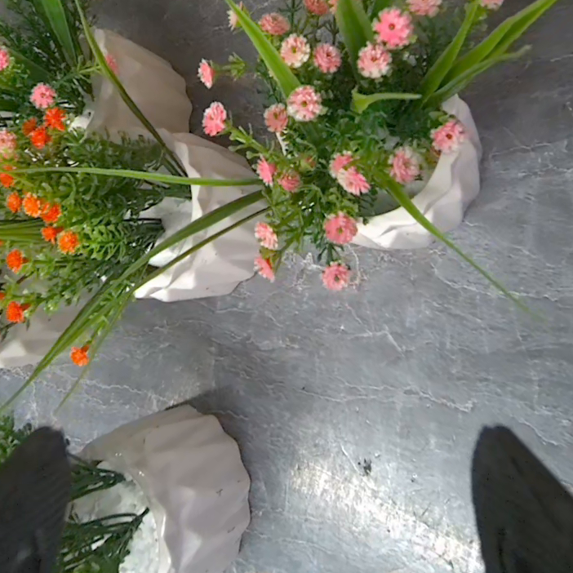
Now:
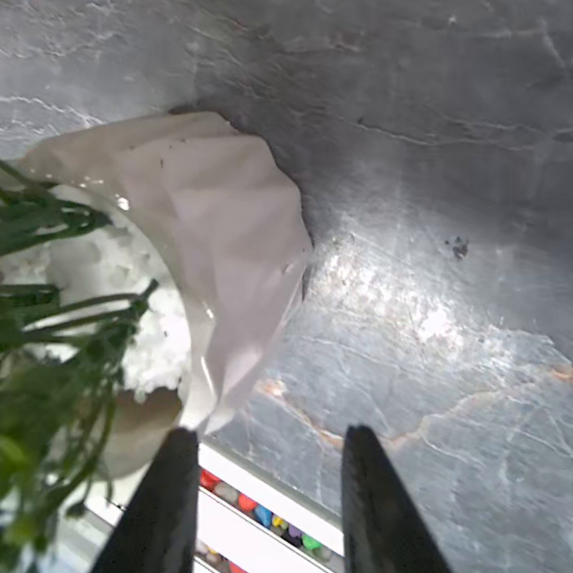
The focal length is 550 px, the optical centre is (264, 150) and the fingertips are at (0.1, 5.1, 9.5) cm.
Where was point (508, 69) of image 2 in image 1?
[374, 354]
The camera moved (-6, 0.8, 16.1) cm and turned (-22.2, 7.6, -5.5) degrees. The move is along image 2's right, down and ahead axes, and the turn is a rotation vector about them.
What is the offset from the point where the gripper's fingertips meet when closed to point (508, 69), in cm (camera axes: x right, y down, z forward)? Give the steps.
In image 1: (374, 354)
Lens distortion: small
Without the rotation = (374, 354) rotated by (22.2, -7.6, 5.5) degrees = (286, 136)
Disparity in x = 286 - 508 = -222 px
Pixels from centre = 286 - 264 = 22 px
Depth = (focal length · move right - pixels from centre · move ahead) / disparity = (550 · (-6) - 22 · 16.1) / (-222) = (-3300 - 354.2) / (-222) = -3654.2 / (-222) = 16.5 cm
Right of the camera ≈ 7.3 cm
Down from the camera ≈ -2.2 cm
From the fingertips = (right, down, depth) - fingertips = (7.3, -2.2, 16.5) - (0.1, 5.1, 9.5) = (7.2, -7.3, 7.0) cm
Between the fingers? no
